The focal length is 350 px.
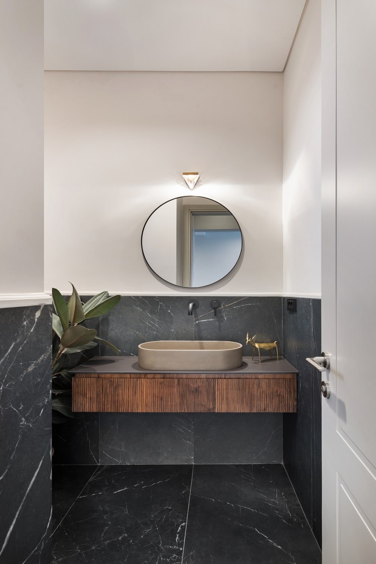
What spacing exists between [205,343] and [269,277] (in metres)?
0.68

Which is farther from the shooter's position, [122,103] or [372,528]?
[122,103]

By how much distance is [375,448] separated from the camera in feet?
2.70

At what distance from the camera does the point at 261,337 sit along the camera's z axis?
2.57 meters

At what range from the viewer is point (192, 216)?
2.62m

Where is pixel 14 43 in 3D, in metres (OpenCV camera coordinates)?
(-0.58, -0.79, 1.17)

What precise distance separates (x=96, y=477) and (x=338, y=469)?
5.96 ft

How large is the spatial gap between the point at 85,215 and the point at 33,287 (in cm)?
147

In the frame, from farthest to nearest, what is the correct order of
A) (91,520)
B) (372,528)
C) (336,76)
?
(91,520) → (336,76) → (372,528)

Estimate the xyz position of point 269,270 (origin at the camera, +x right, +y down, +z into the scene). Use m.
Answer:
(0.60, -0.09, 2.62)

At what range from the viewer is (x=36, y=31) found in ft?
4.29

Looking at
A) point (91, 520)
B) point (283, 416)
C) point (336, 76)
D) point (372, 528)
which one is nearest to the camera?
point (372, 528)

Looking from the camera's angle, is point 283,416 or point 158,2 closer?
point 158,2

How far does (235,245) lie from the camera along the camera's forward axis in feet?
8.54

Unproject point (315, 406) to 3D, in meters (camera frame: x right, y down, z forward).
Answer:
(0.63, 0.62, 1.74)

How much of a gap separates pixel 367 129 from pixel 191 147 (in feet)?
6.32

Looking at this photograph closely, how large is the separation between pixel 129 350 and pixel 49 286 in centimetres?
77

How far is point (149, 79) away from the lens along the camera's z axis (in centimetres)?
263

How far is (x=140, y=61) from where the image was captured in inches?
98.8

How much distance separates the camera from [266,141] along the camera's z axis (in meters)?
2.62

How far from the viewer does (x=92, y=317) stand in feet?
7.79

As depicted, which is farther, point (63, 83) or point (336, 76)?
point (63, 83)

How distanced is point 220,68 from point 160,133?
0.63m
